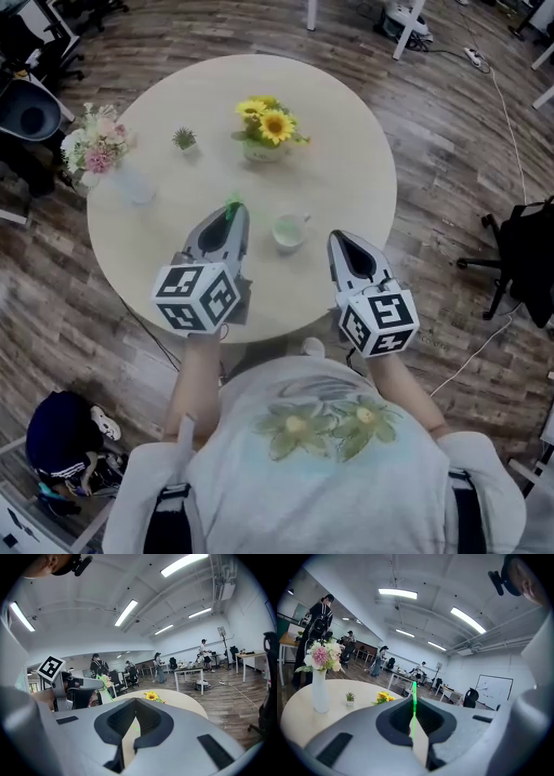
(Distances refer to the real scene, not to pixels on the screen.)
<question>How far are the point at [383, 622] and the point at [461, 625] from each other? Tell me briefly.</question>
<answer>Roughly 442 centimeters in a straight line.</answer>
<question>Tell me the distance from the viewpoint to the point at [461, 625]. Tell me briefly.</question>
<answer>Roughly 218 centimeters.</answer>
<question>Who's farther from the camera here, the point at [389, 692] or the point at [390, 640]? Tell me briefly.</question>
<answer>The point at [390, 640] is deeper.</answer>
